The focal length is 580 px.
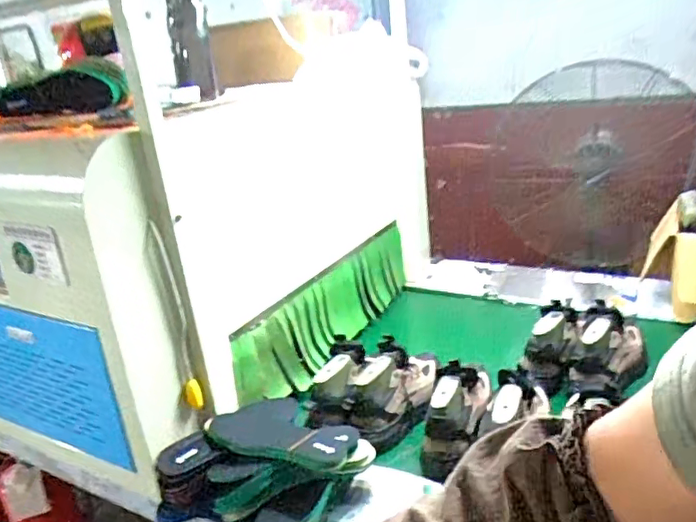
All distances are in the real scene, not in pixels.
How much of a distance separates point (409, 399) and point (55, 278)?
2.371 ft

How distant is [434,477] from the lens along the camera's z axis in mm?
1068

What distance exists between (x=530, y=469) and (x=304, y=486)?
0.70m

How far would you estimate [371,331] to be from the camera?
1.69 metres

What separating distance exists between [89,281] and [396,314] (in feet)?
3.23

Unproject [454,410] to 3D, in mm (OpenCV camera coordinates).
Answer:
(197, 276, 1065)

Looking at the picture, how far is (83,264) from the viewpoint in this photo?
0.94 metres

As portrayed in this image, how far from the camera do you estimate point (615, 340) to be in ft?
4.07

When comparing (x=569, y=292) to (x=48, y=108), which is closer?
(x=48, y=108)

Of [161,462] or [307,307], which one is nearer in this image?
[161,462]

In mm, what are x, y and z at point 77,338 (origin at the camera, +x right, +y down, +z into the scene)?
(-475, 136, 1010)

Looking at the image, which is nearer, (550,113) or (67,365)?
(67,365)

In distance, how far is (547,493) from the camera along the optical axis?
0.35 m

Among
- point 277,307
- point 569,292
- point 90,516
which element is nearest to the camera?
point 277,307

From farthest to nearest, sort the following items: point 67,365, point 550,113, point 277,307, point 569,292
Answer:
point 550,113 → point 569,292 → point 277,307 → point 67,365

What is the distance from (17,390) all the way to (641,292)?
1534 mm

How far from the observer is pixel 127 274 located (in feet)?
3.17

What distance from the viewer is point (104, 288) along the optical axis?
3.131 feet

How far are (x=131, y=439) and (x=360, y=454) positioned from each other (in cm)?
42.0

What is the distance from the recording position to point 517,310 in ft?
5.70

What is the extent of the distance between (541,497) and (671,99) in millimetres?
2149

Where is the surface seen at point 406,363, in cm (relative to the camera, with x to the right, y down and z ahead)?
(12.7, 22.2, 125.0)

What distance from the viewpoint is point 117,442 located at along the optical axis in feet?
3.50
